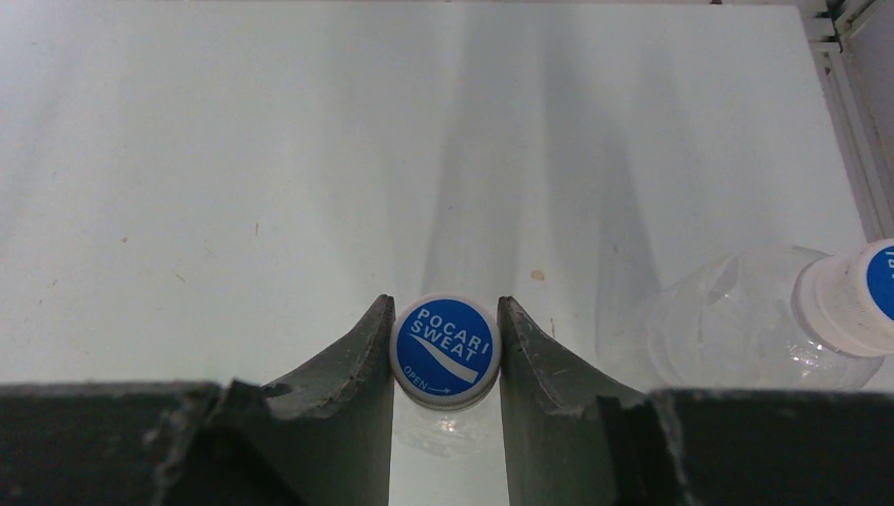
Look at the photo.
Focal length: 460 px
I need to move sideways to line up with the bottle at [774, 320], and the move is 0.110 m to the right.
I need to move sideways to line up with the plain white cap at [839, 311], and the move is 0.111 m to the right.
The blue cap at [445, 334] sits 0.036 m from the gripper's fingertips.
